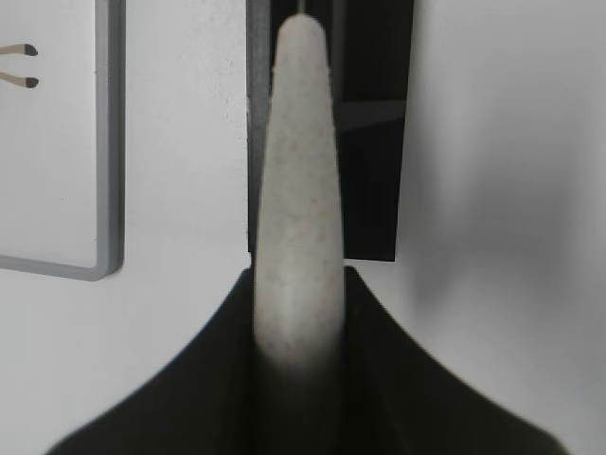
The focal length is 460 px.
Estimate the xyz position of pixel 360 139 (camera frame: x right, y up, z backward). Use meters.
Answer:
(0.027, 0.034, -0.228)

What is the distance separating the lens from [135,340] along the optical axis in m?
0.28

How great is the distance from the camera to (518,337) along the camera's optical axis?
0.25m

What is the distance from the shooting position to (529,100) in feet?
0.72

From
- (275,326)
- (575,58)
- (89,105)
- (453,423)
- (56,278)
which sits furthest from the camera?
(56,278)

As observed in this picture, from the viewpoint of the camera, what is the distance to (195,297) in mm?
268

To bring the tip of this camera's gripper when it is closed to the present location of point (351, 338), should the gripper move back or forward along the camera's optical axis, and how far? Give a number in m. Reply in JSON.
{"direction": "back", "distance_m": 0.033}

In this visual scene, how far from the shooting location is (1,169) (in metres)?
0.26

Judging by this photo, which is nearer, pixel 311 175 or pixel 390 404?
pixel 390 404

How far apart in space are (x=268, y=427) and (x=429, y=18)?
0.19 meters

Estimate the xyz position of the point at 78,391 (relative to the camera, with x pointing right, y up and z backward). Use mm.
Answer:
(-143, -114, -295)

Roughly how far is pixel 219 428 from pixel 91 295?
0.809 ft

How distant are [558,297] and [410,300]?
74 millimetres

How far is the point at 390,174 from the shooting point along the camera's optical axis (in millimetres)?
232

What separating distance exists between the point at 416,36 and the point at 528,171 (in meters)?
0.09

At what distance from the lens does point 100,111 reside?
24.0cm

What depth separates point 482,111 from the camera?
8.78 inches

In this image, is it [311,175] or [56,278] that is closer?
[311,175]

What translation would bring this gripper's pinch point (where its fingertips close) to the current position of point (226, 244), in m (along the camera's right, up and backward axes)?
(-0.042, 0.007, -0.136)

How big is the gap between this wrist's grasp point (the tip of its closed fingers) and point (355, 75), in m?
0.14

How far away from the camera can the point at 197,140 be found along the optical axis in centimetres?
24.4

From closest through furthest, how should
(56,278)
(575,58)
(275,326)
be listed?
(275,326) → (575,58) → (56,278)

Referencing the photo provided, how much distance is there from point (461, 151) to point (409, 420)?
0.19m

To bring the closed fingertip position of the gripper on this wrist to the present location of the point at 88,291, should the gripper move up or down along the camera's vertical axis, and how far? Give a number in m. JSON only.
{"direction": "down", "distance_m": 0.022}

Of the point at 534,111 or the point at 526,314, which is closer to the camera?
the point at 534,111

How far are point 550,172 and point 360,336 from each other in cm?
18.3

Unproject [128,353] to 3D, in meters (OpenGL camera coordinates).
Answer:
(-0.107, -0.087, -0.284)
